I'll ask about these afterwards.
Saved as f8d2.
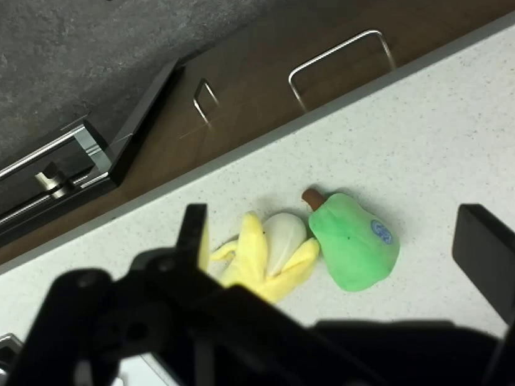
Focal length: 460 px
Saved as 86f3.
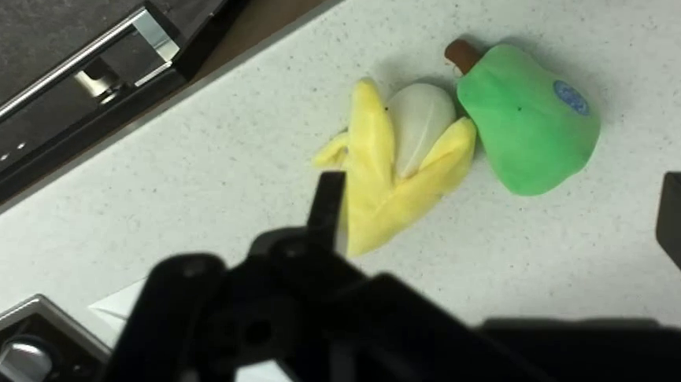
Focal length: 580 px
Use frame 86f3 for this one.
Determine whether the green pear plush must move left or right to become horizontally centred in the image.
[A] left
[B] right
A
